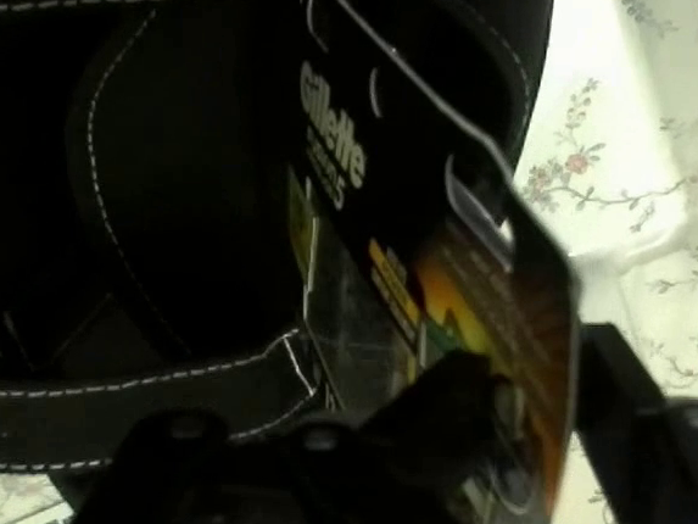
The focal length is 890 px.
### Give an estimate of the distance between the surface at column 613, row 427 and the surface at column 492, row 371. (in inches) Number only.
1.3

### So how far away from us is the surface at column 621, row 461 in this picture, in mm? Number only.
129

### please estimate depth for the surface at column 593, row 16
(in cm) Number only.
52.1

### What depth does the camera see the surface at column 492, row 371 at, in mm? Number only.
164

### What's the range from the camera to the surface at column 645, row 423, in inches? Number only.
5.0

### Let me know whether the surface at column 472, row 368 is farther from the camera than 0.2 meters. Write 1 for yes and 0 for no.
0

